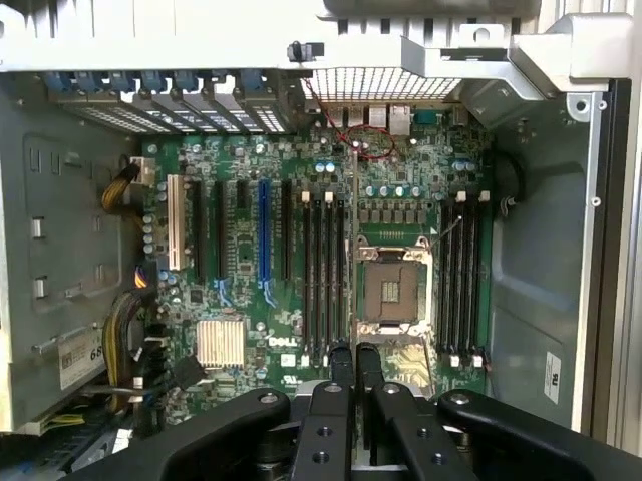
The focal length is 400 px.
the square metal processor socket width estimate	0.049 metres
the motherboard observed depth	0.367 metres
